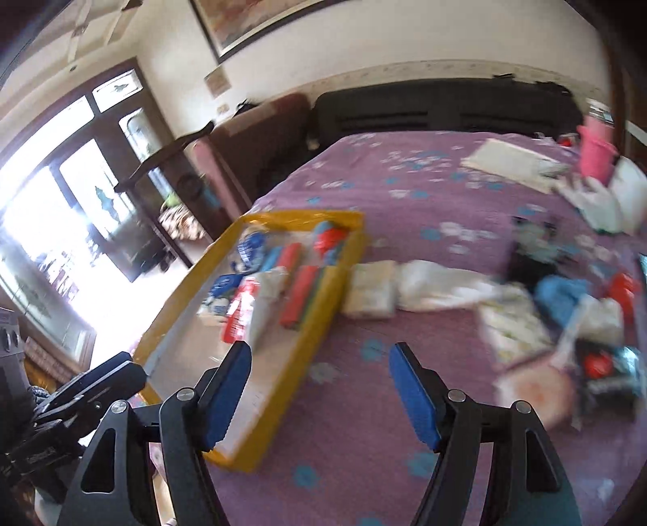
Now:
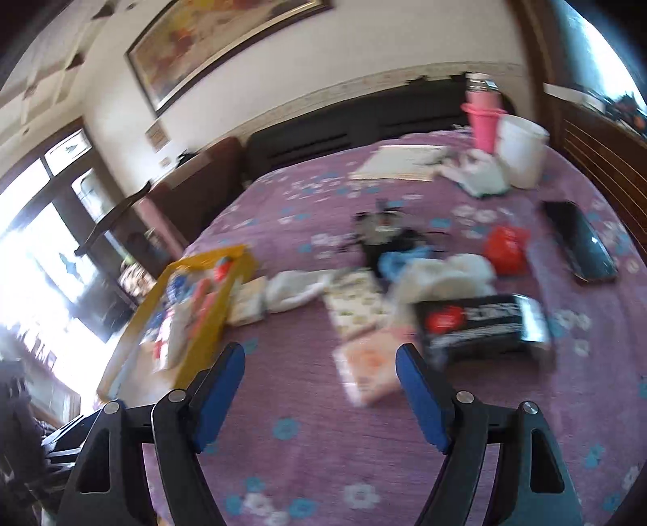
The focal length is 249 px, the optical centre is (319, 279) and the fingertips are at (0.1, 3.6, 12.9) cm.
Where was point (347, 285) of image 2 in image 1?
[507, 300]
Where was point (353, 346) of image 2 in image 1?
[519, 377]
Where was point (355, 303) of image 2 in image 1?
[517, 325]
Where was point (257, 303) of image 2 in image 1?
[389, 295]
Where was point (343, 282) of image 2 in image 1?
[502, 295]
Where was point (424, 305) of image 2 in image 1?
[580, 344]
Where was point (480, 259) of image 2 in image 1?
[620, 308]
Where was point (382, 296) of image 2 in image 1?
[542, 323]
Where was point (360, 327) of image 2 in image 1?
[525, 355]
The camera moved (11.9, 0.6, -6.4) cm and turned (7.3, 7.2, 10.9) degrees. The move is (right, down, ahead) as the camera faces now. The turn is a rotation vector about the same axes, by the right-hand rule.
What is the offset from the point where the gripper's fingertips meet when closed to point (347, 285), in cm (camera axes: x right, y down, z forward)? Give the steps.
Same point in image 1: (507, 300)
Lens distortion: too large to triangulate
Depth by eye ≈ 25.7 cm
Right of the camera = (x - centre x) × depth / focal length = (347 - 319) × 25.7 / 249 = 2.9 cm
Down from the camera = (y - centre y) × depth / focal length = (285 - 279) × 25.7 / 249 = 0.6 cm
Offset = (right, down, depth) - fingertips = (2.9, 0.6, 25.7) - (0.1, 3.6, 12.9) = (2.8, -3.0, 12.8) cm
Is that point where the fingertips would close? no
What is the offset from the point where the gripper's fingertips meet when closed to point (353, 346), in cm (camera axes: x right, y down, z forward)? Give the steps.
Same point in image 1: (519, 377)
Lens distortion: too large to triangulate
Depth by eye ≈ 20.4 cm
Right of the camera ≈ 2.8 cm
Down from the camera ≈ 5.7 cm
Offset = (right, down, depth) - fingertips = (2.8, 5.7, 20.4) - (0.1, 3.6, 12.9) = (2.7, 2.1, 7.5) cm
Is that point where the fingertips would close? no
